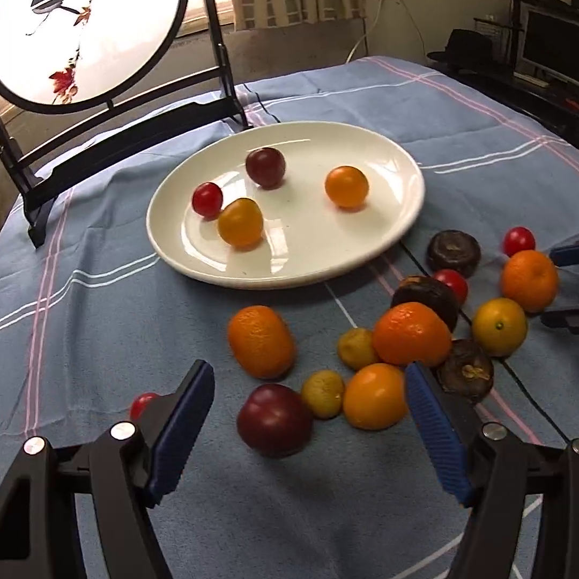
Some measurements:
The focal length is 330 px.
If this photo were printed on thin paper and held up to a light, would the small orange fruit at (258, 335) look to the right or left of the cherry tomato at (520, 238) when seen from the front? Left.
Which way in the image would the small orange fruit at (258, 335) need to slide to cover the tangerine at (373, 398), left or right? Right.
To approach the cherry tomato at (520, 238) from the side away from the tangerine at (373, 398), do I come in from the left or right, in the camera view? Right.
